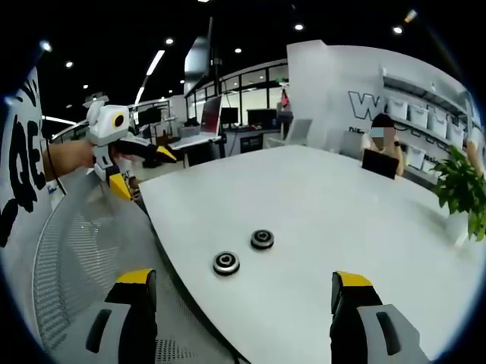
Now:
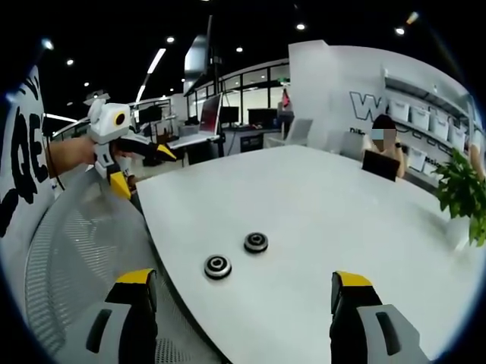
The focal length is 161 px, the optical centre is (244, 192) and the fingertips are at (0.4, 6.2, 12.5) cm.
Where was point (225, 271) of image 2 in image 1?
[234, 267]
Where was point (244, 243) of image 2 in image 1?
[250, 240]
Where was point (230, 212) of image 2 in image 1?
[235, 211]
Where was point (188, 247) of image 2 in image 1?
[194, 246]
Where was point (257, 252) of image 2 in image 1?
[263, 249]
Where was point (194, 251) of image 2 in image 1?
[200, 249]
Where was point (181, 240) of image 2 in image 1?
[188, 239]
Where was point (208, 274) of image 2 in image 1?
[217, 270]
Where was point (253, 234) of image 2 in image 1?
[259, 231]
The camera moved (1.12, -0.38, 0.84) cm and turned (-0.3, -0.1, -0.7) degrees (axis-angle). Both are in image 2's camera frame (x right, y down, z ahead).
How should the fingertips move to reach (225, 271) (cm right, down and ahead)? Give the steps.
Same point in image 1: (234, 267)
Lens distortion: small
With the camera's turn undone = (234, 267) rotated by (0.3, 0.1, 0.7) degrees = (233, 266)
Disparity in x = 233 - 225 = 8 px, too small to triangulate
Depth by eye ≈ 21.8 cm
Right of the camera ≈ -2.8 cm
Down from the camera ≈ 11.7 cm
Offset = (right, down, depth) - fingertips = (-2.8, 11.7, 21.8) - (0.4, 6.2, 12.5) = (-3.2, 5.5, 9.3) cm
Would the fingertips close on that exact spot? no
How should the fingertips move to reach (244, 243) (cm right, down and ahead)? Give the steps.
Same point in image 1: (250, 240)
Lens distortion: small
With the camera's turn undone = (250, 240) rotated by (0.3, 0.1, 0.7) degrees = (250, 239)
Disparity in x = 250 - 244 = 6 px, too small to triangulate
Depth by eye ≈ 27.9 cm
Right of the camera ≈ -0.1 cm
Down from the camera ≈ 9.2 cm
Offset = (right, down, depth) - fingertips = (-0.1, 9.2, 27.9) - (0.4, 6.2, 12.5) = (-0.5, 3.0, 15.4) cm
Would the fingertips close on that exact spot? no
